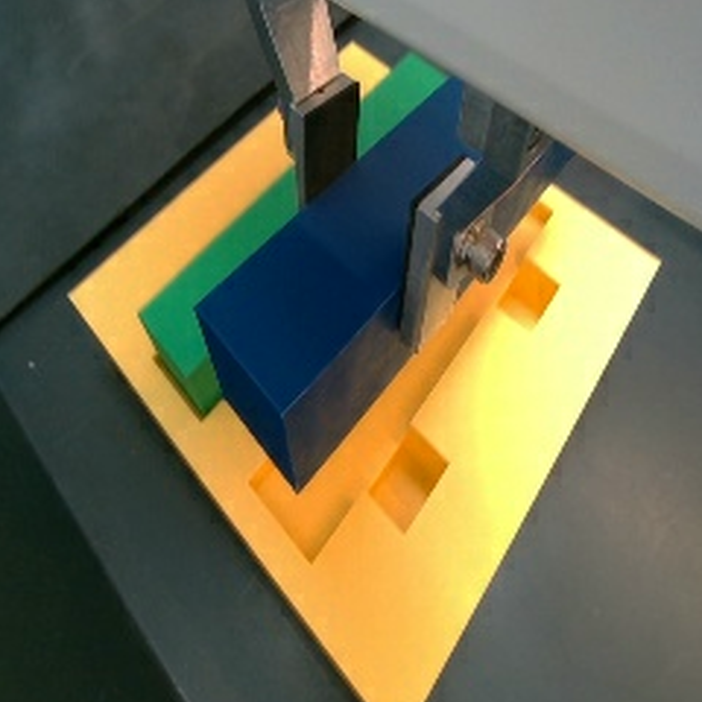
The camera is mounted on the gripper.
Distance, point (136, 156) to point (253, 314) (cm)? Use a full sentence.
Point (136, 156) and point (253, 314) are 26.8 centimeters apart.
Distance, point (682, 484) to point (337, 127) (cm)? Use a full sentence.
Point (682, 484) and point (337, 127) are 25.1 centimeters apart.
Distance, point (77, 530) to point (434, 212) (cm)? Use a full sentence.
Point (77, 530) and point (434, 212) are 23.8 centimeters apart.
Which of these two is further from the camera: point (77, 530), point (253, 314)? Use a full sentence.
Between point (77, 530) and point (253, 314), the one lying at greater depth is point (77, 530).
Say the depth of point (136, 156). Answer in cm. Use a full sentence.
Point (136, 156) sits 33.3 centimeters from the camera.
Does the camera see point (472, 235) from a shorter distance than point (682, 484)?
yes
